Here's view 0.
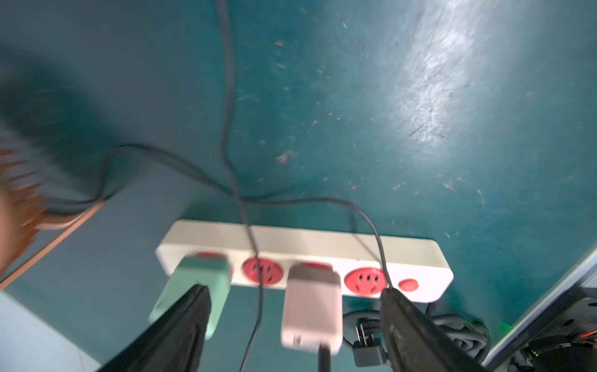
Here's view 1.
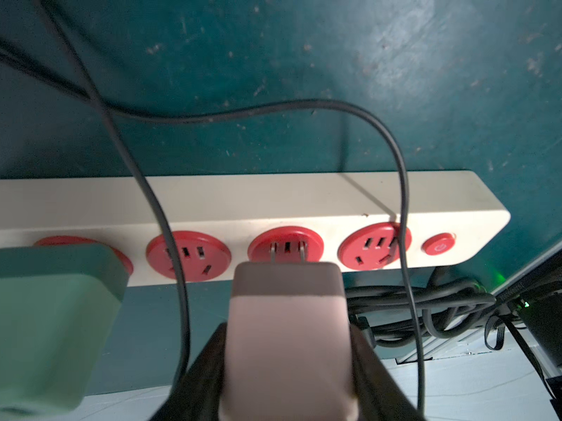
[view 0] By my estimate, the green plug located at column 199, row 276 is 0.159 meters from the camera.
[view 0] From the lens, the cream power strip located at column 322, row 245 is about 0.176 meters away.
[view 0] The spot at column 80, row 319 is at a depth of 0.336 meters.
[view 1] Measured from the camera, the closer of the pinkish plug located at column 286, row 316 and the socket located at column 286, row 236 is the pinkish plug.
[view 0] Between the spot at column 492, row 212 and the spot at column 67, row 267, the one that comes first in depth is the spot at column 492, row 212.
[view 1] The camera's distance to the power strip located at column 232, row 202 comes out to 0.101 meters.
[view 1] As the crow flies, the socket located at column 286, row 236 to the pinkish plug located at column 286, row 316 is 0.032 meters.
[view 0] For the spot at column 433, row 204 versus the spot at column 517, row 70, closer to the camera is the spot at column 517, row 70.
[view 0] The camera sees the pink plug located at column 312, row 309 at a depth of 0.150 meters.
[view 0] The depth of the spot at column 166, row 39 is 0.118 meters.
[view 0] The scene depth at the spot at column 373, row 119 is 0.133 meters.
